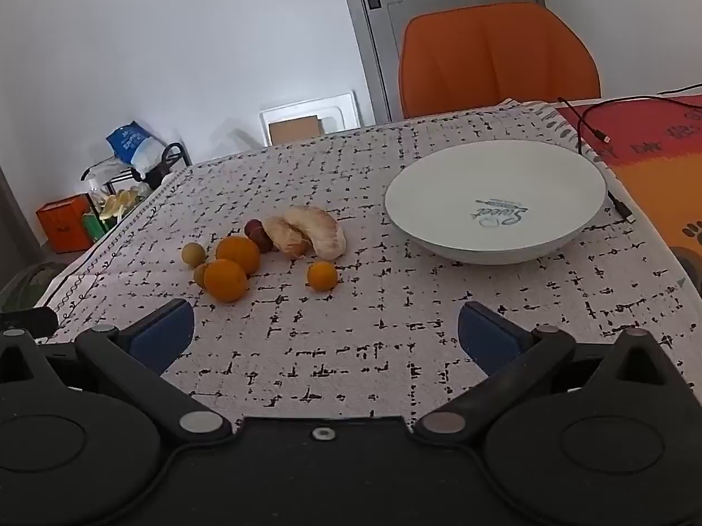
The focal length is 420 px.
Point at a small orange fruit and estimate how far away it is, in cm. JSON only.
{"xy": [236, 247], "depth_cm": 38.5}
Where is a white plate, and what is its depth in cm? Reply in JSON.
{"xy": [482, 202], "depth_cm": 39.3}
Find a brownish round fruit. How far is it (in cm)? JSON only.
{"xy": [196, 252], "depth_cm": 43.0}
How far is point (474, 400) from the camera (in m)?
0.062
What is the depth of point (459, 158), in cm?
43.3
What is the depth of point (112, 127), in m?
2.138
